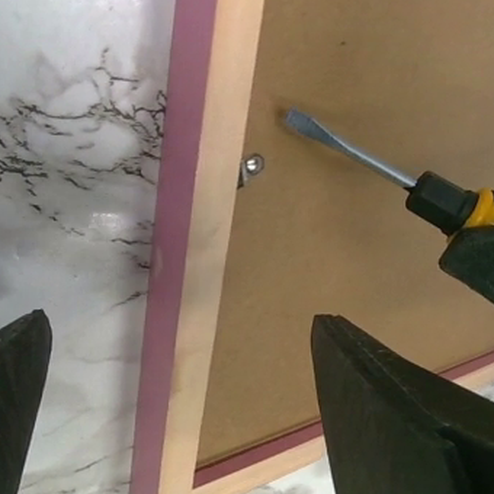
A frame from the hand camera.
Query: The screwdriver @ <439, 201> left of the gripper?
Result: no
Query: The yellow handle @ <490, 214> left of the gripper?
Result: no
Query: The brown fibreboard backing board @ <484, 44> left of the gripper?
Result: no
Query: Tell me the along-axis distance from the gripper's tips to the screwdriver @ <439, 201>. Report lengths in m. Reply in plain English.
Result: Only counting the approach direction, the screwdriver @ <439, 201> is forward of the fingertip plane by 0.033 metres.
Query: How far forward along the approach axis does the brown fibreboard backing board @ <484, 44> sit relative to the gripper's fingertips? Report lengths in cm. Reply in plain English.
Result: Along the tool axis, the brown fibreboard backing board @ <484, 44> sits beyond the tool tip by 12.8 centimetres.
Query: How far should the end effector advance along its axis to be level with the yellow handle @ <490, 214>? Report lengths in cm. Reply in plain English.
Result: Measured along the approach axis, the fingertips are short of the yellow handle @ <490, 214> by 2.9 centimetres.
